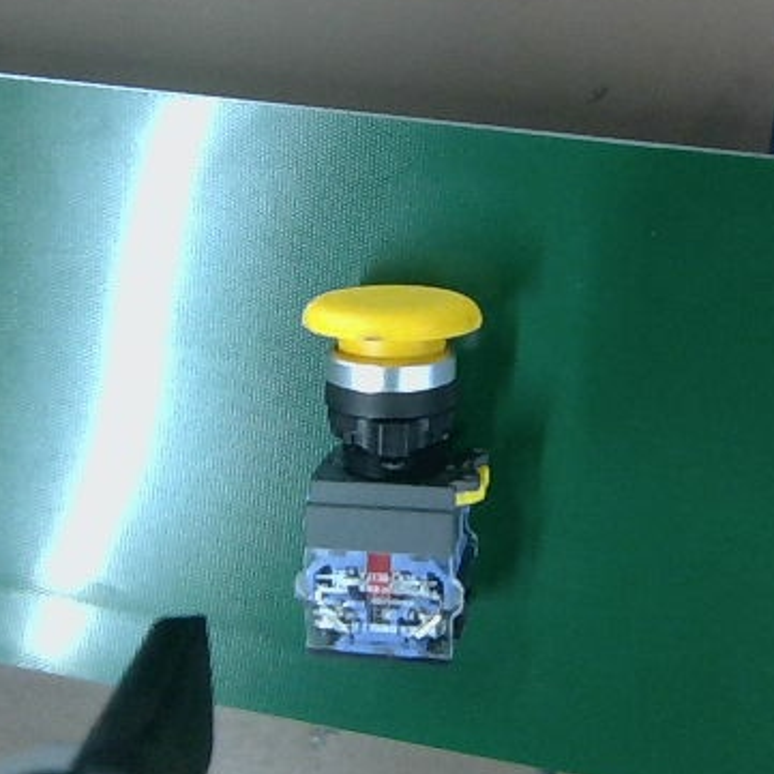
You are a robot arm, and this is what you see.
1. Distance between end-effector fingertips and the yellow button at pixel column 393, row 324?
2.9 inches
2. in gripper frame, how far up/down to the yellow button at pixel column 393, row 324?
1.7 inches up
